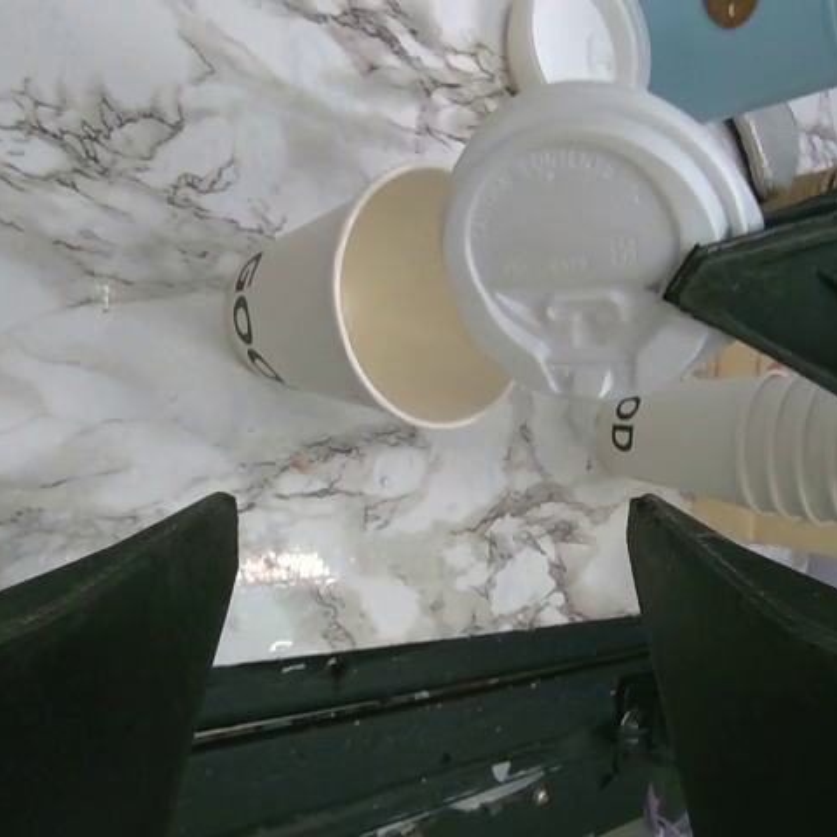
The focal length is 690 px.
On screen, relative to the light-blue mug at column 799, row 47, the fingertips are lower.
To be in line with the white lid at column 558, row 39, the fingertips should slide 60 mm to the right.
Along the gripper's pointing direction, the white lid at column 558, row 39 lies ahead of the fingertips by 323 mm.
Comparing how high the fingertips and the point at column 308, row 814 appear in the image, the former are higher.
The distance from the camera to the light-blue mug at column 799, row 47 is 388 mm.
